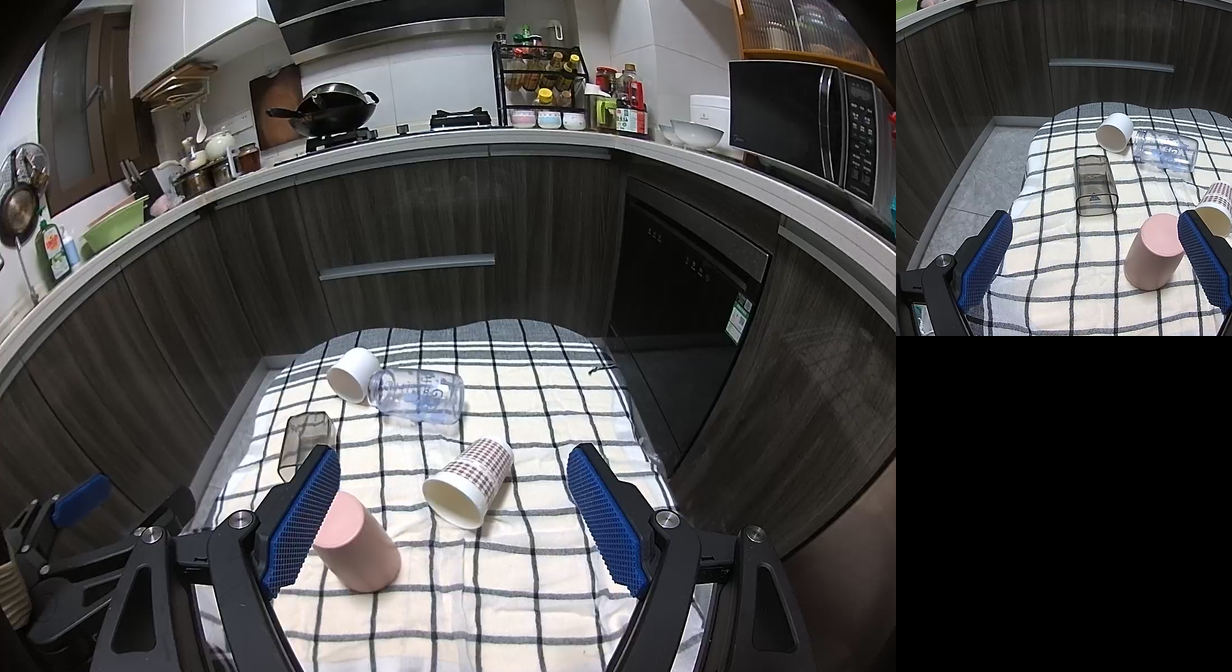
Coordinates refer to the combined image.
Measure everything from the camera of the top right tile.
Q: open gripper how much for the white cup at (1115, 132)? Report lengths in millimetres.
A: 67 millimetres
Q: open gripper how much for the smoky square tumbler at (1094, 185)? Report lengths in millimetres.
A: 74 millimetres
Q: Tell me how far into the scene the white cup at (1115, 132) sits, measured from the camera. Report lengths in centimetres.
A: 46.4 centimetres
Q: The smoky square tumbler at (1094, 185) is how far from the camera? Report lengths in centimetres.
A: 42.6 centimetres
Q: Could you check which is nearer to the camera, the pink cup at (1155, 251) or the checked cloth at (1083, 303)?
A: The pink cup
